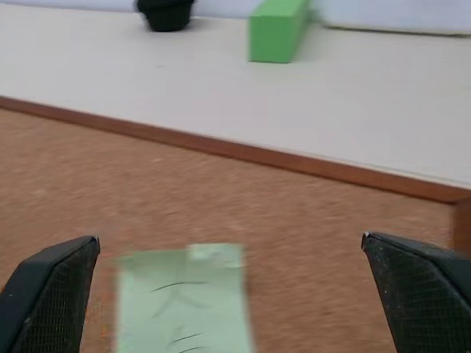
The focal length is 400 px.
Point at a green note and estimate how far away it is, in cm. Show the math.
Position in the image: (187, 347)
Edge pixels: (113, 349), (251, 337)
Span in the image = √((251 - 113)² + (349 - 337)²) = 139 px
Physical span ≈ 5.1 cm
Depth = focal length · physical span / span in the image = 400 · 5.1 / 139 = 14.7 cm
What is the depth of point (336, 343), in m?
0.143
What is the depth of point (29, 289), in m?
0.069
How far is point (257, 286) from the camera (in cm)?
16.6
